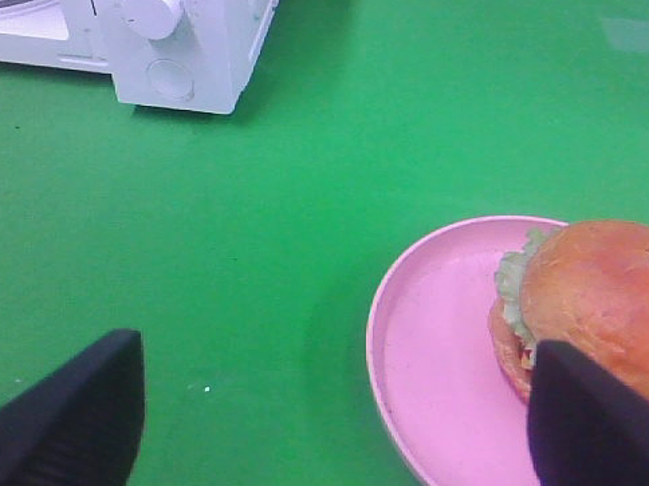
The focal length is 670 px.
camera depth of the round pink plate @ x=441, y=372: 0.386 m.
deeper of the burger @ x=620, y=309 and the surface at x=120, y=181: The surface at x=120, y=181.
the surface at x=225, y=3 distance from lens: 0.442 m.
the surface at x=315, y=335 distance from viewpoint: 0.403 m.
